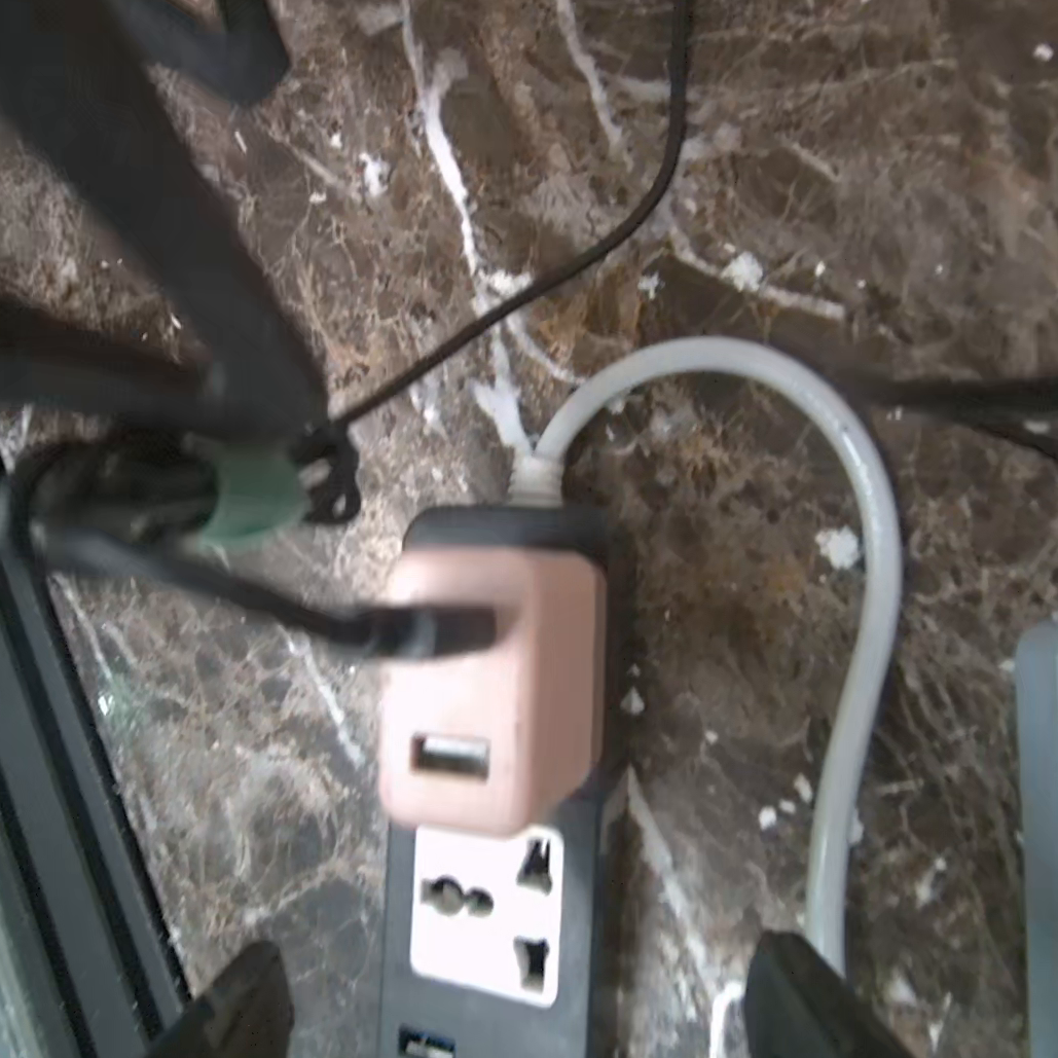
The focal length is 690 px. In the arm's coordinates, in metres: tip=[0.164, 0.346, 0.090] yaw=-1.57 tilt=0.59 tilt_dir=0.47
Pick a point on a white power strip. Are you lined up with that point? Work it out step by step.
White power strip: pixel (487, 899)
Going straight down, the gripper lands at: (595, 858)
Gap right in the image ≈ -0.025 m
Gap up in the image ≈ -0.012 m
Image right, in the arm's axes = (cos(yaw), sin(yaw)) = (cos(-1.57), sin(-1.57)) = (0.001, -1.000)
Image up, in the arm's axes = (-sin(yaw), cos(yaw)) = (1.000, 0.001)
Move = gap right × image right + gap up × image up = -0.025 × (0.001, -1.000) + (-0.012) × (1.000, 0.001) = (-0.012, 0.025) m
Goal = tip + move = (0.164, 0.346) + (-0.012, 0.025) = (0.152, 0.371) m
Distance to move = √((-0.012)² + 0.025²) = 0.028 m
Lined up (within 0.02 m)? 0.028 ≥ 0.02, so no
